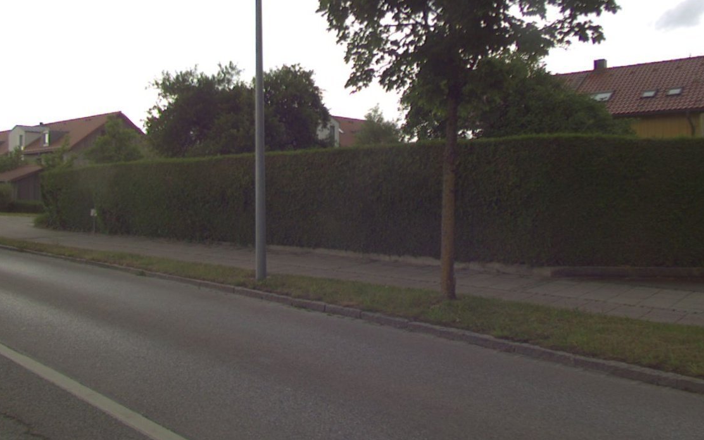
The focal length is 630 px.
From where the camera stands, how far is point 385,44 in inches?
295

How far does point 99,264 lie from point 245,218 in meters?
3.42

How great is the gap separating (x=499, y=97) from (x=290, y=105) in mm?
17788

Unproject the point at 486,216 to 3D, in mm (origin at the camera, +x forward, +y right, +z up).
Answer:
(10842, 2203, 79)

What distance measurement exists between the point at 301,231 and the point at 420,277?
12.5 ft

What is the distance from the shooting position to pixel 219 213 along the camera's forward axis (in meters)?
14.6

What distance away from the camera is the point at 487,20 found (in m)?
7.11

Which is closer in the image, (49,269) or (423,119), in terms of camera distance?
(49,269)

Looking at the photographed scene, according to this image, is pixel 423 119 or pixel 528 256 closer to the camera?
pixel 528 256

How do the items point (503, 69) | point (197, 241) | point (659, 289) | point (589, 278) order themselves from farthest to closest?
point (197, 241) → point (589, 278) → point (659, 289) → point (503, 69)

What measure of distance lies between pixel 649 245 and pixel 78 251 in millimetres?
11496

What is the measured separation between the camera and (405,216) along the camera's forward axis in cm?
1177

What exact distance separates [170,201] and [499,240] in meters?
8.55

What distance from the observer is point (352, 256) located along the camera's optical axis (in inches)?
504

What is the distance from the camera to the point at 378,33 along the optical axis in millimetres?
8218

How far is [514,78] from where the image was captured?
7.35 m

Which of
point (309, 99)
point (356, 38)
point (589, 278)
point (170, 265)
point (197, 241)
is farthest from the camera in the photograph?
point (309, 99)

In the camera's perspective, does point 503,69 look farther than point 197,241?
No

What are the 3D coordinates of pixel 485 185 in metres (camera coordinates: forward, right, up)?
(10.72, 2.18, 0.57)

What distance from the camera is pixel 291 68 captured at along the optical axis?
2564 cm

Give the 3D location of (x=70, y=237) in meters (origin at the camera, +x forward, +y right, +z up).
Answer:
(17.99, -8.34, -0.52)

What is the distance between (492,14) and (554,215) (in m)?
4.28

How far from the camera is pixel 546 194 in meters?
10.3
